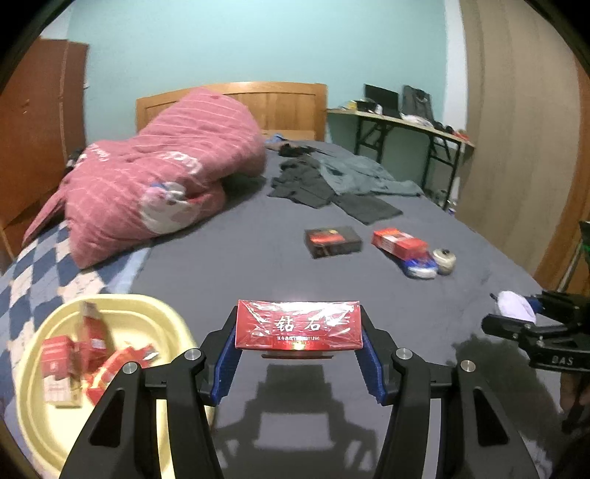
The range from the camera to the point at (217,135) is 47.3 cm.
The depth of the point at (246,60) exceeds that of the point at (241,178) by 43.1 cm.
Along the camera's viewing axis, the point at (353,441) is 14.6 cm out.
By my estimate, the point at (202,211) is 44.5 cm from the camera.
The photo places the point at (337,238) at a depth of 38.5 cm.
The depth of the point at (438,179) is 188.5 cm.
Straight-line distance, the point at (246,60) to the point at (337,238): 164.3 cm.
